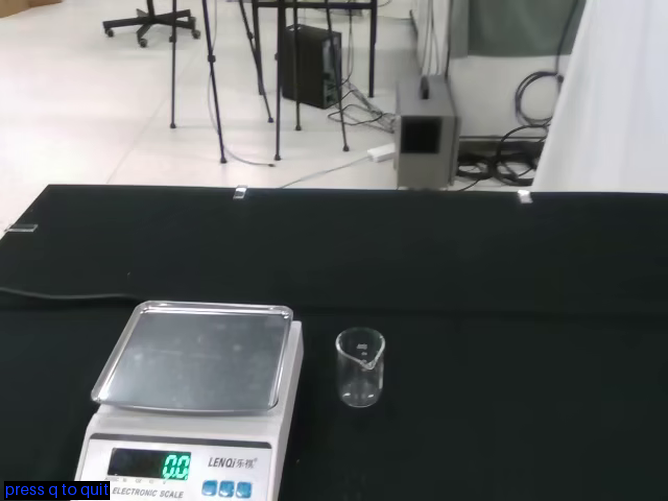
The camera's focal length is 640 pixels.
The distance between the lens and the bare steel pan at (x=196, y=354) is 677 millimeters.
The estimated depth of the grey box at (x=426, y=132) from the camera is 2328 millimeters.
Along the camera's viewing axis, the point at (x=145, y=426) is 619 millimeters out.
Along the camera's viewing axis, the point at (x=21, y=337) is 804 millimeters out.
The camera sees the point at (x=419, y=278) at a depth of 914 millimeters.
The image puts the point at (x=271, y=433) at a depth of 613 millimeters.
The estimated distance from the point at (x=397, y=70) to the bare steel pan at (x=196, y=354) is 3279 millimeters.
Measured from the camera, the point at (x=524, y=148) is 2757 millimeters away.
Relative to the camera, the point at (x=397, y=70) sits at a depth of 3704 millimeters.
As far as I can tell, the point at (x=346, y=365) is 685 millimeters from the camera.
